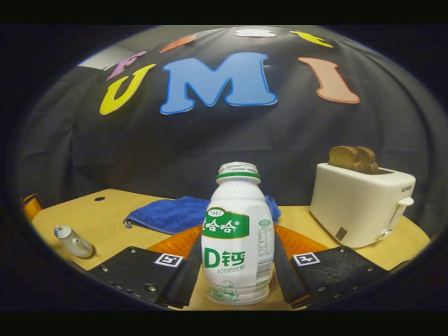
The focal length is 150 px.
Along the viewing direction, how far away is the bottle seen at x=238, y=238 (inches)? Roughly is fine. It's about 4 inches away.
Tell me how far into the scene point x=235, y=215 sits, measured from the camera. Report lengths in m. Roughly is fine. Around 0.10 meters.
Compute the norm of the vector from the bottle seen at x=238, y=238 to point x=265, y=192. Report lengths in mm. About 397 millimeters.
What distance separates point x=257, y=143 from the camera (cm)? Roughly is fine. Looks like 46 centimeters.
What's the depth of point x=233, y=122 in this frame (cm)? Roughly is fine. Roughly 47 centimeters.
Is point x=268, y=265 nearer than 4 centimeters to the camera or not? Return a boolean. false
